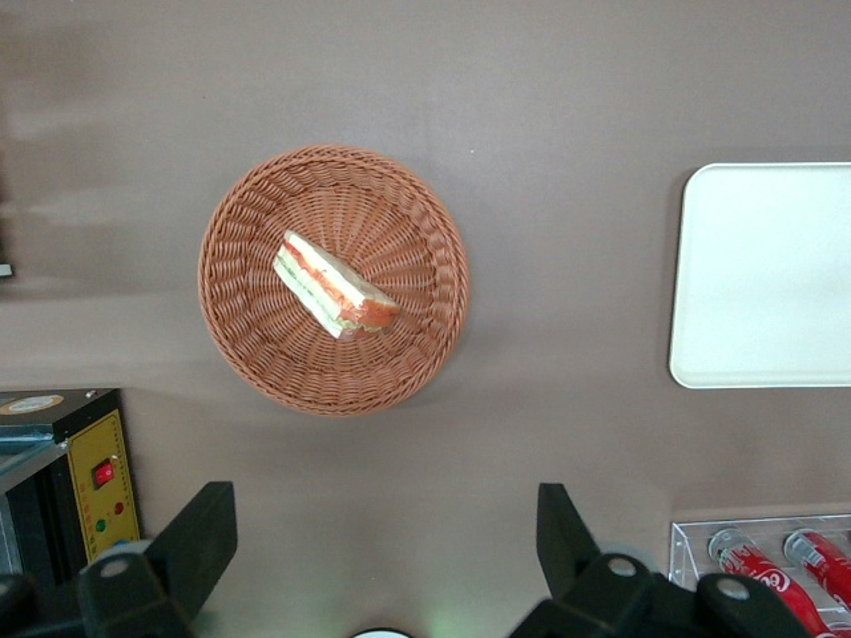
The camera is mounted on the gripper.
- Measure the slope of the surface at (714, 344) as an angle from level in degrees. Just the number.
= 0
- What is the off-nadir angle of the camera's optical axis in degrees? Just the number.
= 11
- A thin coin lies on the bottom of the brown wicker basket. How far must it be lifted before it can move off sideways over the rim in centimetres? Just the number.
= 4.1
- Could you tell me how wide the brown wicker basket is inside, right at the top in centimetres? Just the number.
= 27.5
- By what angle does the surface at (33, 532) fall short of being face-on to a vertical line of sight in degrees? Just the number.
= 8
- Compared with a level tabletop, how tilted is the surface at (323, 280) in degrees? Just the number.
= 42
